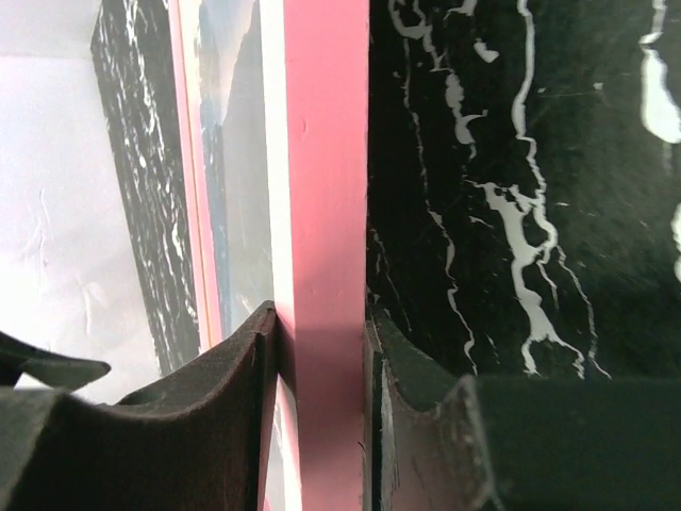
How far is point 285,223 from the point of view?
0.115 meters

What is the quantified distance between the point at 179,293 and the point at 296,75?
20.08 inches

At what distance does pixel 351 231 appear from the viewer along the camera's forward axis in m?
0.116

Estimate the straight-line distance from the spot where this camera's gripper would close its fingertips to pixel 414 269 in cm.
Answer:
8.2

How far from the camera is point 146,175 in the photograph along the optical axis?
594 mm

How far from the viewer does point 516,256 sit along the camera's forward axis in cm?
17.3

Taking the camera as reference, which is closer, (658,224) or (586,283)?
(658,224)

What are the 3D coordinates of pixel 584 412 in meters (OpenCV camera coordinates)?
(0.017, 0.011, 0.032)

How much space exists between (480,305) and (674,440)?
0.537ft

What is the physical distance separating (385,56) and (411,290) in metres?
0.109

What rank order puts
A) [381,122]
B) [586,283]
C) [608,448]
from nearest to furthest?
[608,448] → [586,283] → [381,122]

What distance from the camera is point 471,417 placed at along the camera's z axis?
1.37 inches

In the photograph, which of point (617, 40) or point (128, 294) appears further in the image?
point (128, 294)

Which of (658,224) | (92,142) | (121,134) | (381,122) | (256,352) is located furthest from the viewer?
(92,142)

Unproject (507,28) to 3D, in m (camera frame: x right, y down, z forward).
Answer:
(0.058, -0.080, 0.161)

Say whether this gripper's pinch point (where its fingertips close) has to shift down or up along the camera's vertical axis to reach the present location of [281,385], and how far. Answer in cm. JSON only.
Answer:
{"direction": "down", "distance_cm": 1.9}

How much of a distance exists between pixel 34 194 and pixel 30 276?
0.128 metres

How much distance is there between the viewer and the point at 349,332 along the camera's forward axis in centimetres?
12.2

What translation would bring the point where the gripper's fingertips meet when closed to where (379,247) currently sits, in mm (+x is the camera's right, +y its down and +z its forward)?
(26, -23, 89)

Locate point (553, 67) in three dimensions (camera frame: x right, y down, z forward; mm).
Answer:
(70, -61, 150)

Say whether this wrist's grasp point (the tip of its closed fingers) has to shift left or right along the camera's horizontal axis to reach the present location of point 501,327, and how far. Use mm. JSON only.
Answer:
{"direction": "right", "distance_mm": 71}

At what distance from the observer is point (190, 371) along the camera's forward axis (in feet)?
0.291

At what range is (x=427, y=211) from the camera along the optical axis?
206 mm

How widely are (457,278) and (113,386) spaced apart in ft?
2.372

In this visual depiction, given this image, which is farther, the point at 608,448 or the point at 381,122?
the point at 381,122

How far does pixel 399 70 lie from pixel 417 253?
83mm

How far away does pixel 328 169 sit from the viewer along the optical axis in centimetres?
11.0
